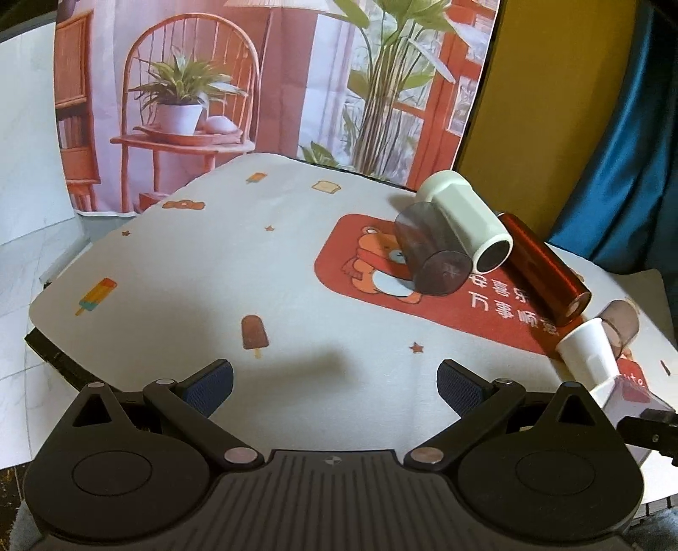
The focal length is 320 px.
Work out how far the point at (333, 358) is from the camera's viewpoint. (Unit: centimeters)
Looks like 24.4cm.
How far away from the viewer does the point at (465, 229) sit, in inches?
Depth: 13.8in.
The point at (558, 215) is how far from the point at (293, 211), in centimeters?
Somewhere around 52.1cm.
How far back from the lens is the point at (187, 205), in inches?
The camera is 14.9in from the point at (187, 205).
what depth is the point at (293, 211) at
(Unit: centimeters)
It's about 40.8cm away.
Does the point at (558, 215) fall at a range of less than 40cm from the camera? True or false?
False.
